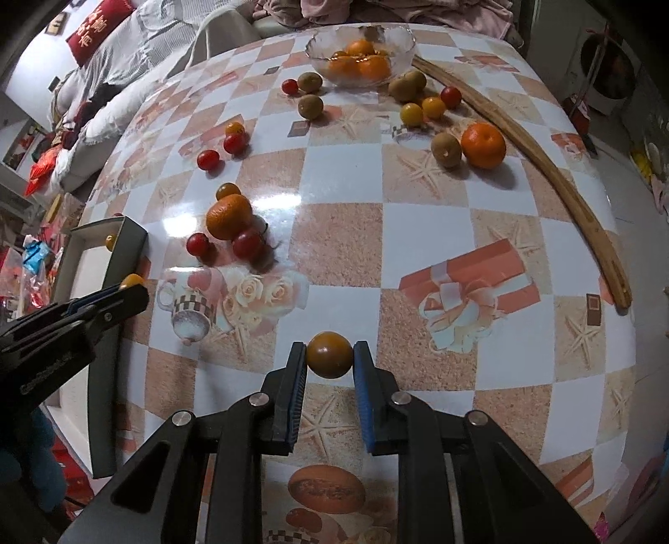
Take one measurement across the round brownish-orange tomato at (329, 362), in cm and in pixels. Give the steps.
True size ≈ 2.3 cm
Edge pixels: (329, 331), (329, 379)
Size in pixels = 379 − 331 = 48 px
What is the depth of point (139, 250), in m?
0.22
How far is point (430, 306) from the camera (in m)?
0.15
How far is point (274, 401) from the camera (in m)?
0.07
